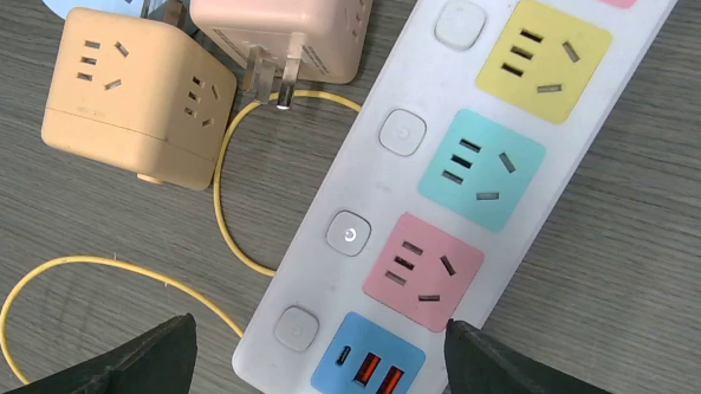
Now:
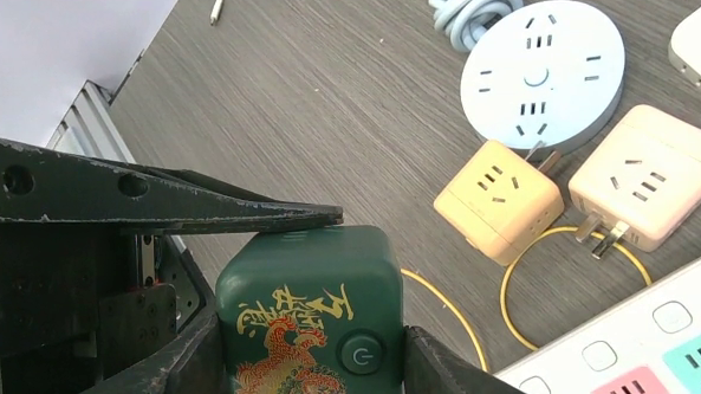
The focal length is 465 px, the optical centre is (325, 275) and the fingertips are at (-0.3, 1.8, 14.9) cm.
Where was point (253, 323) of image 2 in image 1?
out of view
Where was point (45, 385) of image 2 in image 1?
out of view
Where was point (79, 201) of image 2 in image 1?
out of view
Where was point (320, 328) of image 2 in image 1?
out of view
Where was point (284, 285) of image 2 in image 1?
out of view
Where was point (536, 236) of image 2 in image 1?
[219, 130]
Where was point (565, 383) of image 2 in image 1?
[329, 295]
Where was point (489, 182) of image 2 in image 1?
[91, 67]
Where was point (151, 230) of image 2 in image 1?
out of view
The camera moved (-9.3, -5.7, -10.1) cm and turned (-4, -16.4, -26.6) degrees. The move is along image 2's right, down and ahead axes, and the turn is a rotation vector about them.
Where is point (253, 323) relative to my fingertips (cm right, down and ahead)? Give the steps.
In image 1: out of view, so can't triangulate
Estimated depth ≈ 14.0 cm
Right of the camera = (x - centre x) · depth / focal length = (253 - 325) · 14.0 / 465 = -2.2 cm
Down from the camera = (y - centre y) · depth / focal length = (323 - 275) · 14.0 / 465 = 1.4 cm
From the fingertips = (right, down, depth) - fingertips = (-2.2, 1.4, 14.0) - (-0.3, 1.8, 14.9) = (-1.9, -0.4, -0.9) cm
Between the fingers? yes
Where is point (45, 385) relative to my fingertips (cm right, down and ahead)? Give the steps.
In image 1: out of view, so can't triangulate
Estimated depth ≈ 16.1 cm
Right of the camera = (x - centre x) · depth / focal length = (45 - 325) · 16.1 / 465 = -9.7 cm
Down from the camera = (y - centre y) · depth / focal length = (385 - 275) · 16.1 / 465 = 3.8 cm
From the fingertips = (right, down, depth) - fingertips = (-9.7, 3.8, 16.1) - (-0.3, 1.8, 14.9) = (-9.4, 2.0, 1.2) cm
Between the fingers? no
